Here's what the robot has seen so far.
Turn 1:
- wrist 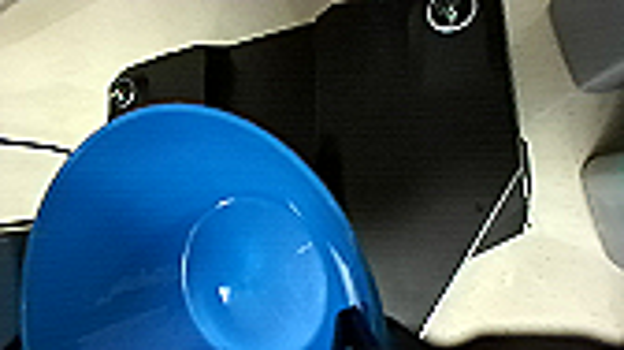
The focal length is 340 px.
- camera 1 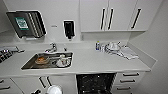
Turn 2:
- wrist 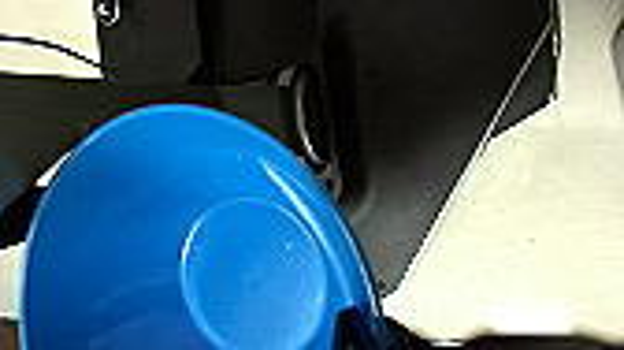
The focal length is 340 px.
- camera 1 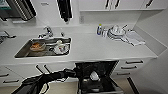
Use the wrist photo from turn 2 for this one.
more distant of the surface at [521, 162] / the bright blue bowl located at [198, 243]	surface at [521, 162]
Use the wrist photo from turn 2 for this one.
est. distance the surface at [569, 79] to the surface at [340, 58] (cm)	43
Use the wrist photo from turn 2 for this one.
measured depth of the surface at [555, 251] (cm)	61
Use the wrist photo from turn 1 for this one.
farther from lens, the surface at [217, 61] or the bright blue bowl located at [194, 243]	surface at [217, 61]
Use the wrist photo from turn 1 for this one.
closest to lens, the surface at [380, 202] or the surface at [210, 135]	surface at [210, 135]
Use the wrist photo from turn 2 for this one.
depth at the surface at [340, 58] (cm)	40
